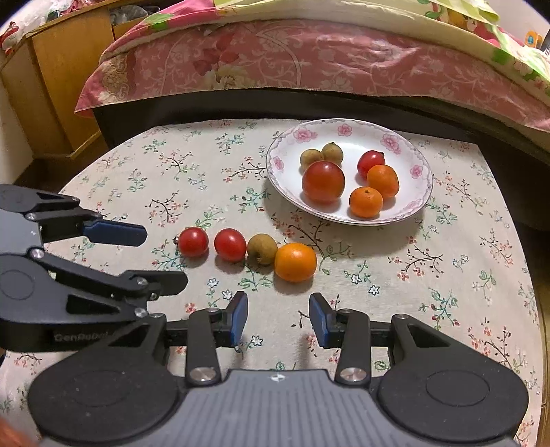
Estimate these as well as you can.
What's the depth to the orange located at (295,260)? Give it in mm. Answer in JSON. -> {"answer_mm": 200}
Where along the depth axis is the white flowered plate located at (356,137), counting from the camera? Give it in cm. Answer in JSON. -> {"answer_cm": 31.2}
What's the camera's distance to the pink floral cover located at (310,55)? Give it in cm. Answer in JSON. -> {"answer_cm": 29.9}
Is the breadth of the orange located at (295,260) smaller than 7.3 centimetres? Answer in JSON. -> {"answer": true}
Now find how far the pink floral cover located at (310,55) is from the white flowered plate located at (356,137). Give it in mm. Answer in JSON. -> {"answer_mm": 142}
